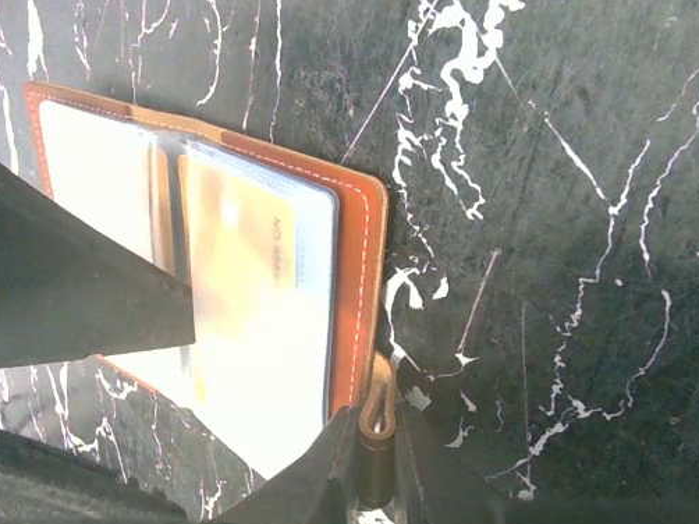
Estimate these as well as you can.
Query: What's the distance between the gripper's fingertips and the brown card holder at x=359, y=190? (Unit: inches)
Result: 2.1
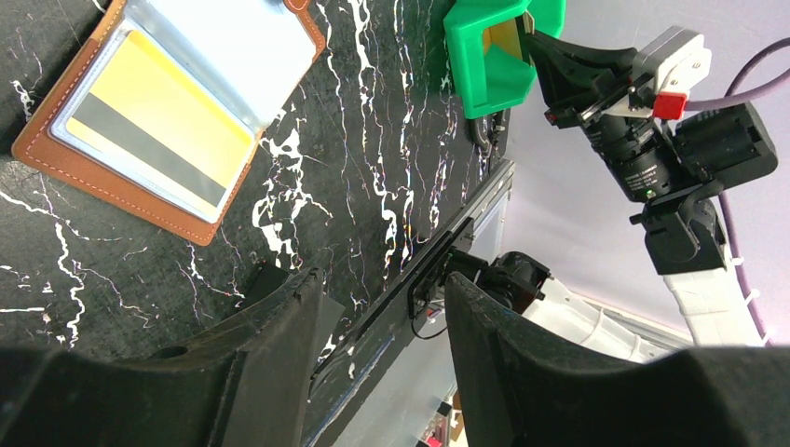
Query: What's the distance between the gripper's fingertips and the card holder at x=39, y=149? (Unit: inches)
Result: 5.8
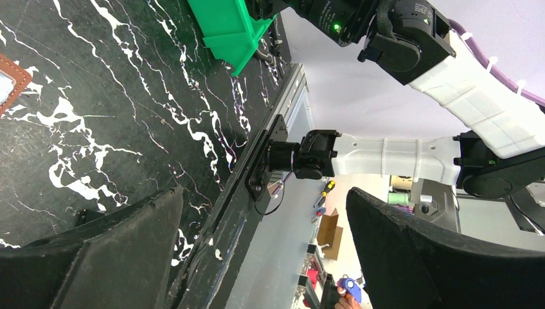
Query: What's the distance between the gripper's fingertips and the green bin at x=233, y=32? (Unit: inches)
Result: 11.1
